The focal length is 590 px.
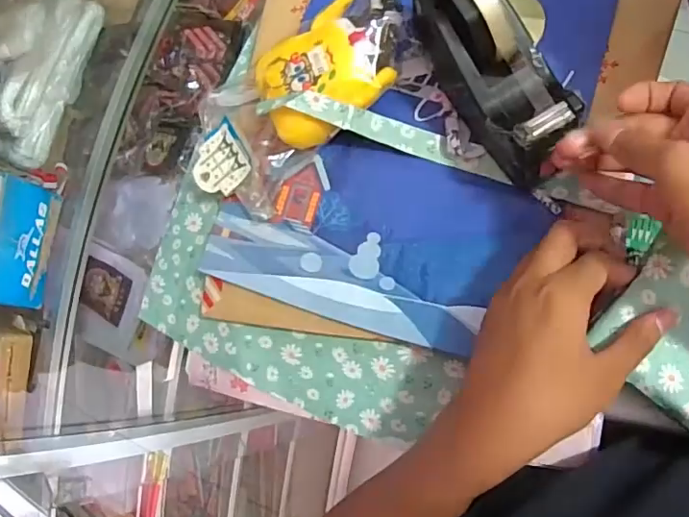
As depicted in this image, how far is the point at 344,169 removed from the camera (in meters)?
0.452

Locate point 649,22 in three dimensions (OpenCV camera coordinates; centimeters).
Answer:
(22.6, -18.5, 38.5)

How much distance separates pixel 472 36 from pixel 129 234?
0.562 meters

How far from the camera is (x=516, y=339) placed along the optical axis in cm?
29.9

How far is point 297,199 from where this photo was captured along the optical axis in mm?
457

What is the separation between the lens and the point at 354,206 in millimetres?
444

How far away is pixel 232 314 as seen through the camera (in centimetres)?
46.2

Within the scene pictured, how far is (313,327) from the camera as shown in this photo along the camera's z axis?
17.44 inches

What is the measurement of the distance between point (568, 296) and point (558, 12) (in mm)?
250

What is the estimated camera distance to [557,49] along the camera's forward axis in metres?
0.415

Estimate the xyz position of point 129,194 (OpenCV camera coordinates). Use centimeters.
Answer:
(-30.5, -8.1, 78.4)

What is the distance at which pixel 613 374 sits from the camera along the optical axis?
0.975 feet

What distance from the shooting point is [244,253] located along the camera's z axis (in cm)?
45.3

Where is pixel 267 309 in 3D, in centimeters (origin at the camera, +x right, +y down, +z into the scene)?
(-6.0, 3.8, 45.1)
